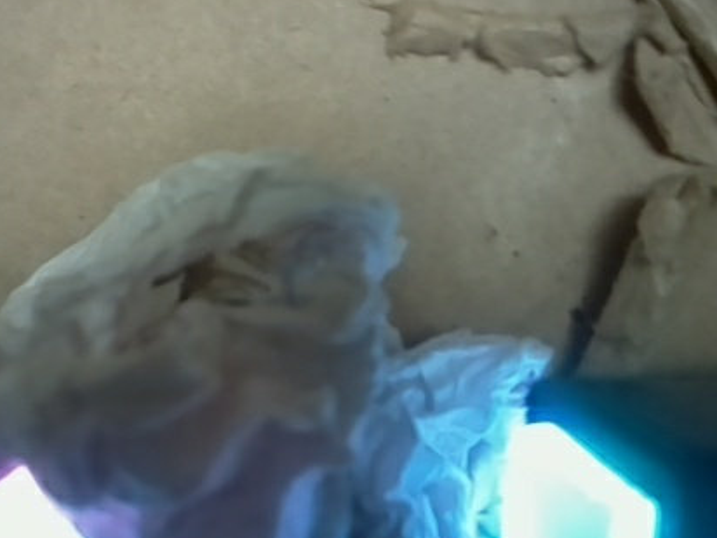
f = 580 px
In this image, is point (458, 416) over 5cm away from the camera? yes
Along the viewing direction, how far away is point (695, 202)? around 6.8cm
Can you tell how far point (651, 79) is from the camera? around 6.5cm
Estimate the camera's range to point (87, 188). around 6.0cm
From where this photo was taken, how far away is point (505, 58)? around 6.4cm
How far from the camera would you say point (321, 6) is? around 6.1cm
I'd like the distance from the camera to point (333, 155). around 6.3cm
